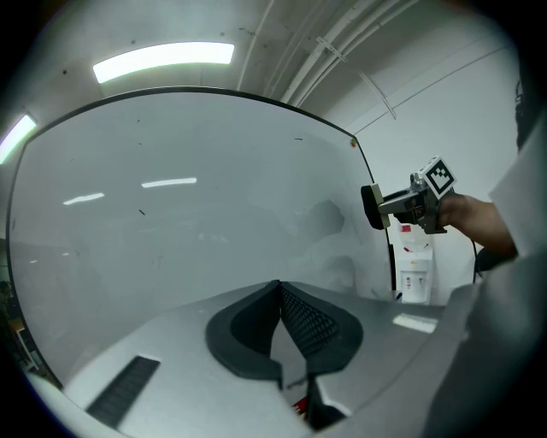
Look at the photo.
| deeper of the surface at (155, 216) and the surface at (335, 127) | the surface at (335, 127) |
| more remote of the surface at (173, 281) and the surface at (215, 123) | the surface at (215, 123) |
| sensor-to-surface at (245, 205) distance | 8 in |
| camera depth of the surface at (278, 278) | 8 in |
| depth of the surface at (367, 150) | 45 in |
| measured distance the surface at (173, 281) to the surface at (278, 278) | 6 in |
